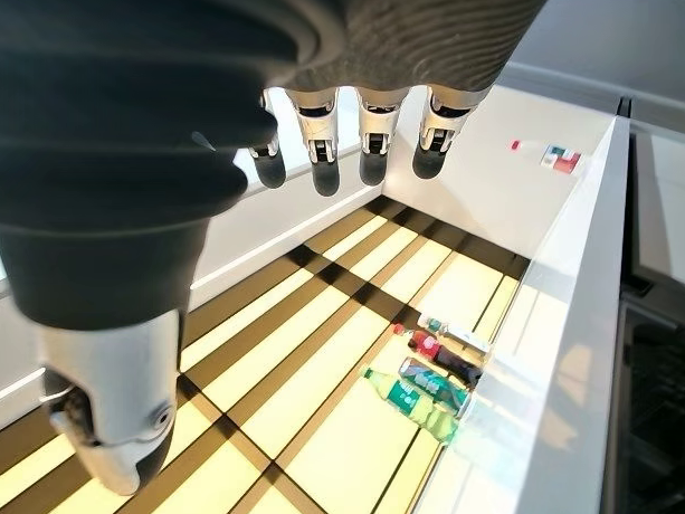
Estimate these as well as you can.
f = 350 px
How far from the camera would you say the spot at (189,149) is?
The z-distance from the camera to the spot at (189,149) is 2.4 inches.
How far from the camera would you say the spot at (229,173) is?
The z-distance from the camera to the spot at (229,173) is 2.7 inches.
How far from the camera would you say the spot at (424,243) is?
The z-distance from the camera to the spot at (424,243) is 49.7 inches.
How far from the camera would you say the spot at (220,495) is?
The z-distance from the camera to the spot at (220,495) is 24.4 inches.
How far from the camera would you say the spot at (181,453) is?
The z-distance from the camera to the spot at (181,453) is 26.2 inches.
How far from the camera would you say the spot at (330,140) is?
The z-distance from the camera to the spot at (330,140) is 6.3 inches.
